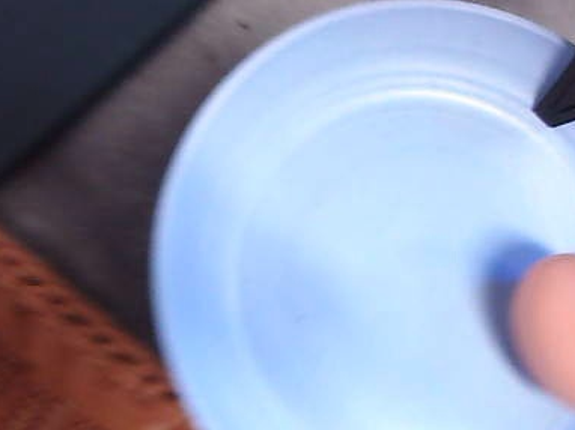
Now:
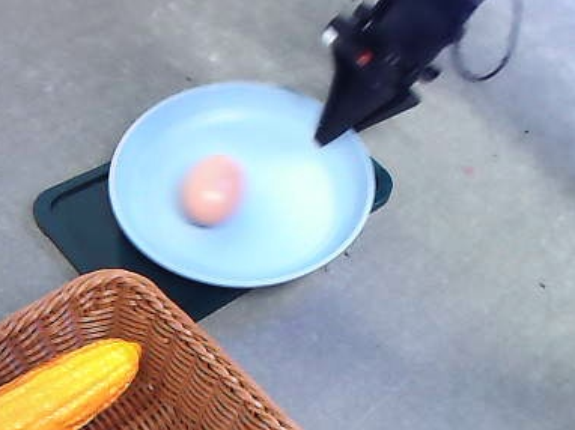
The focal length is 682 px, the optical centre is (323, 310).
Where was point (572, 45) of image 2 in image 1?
out of view
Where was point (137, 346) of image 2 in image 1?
out of view
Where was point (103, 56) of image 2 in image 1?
out of view
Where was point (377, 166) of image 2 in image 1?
out of view
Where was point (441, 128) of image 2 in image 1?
out of view
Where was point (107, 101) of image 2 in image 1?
out of view
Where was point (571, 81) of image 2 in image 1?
out of view
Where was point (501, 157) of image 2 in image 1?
out of view
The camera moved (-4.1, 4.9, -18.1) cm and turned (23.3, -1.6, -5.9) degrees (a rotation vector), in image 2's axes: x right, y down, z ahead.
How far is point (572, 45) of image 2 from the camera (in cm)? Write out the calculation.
In image 1: out of view, so can't triangulate
Depth by eye ≈ 79.3 cm
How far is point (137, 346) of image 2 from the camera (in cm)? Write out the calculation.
In image 1: out of view, so can't triangulate
Depth by eye ≈ 45.3 cm
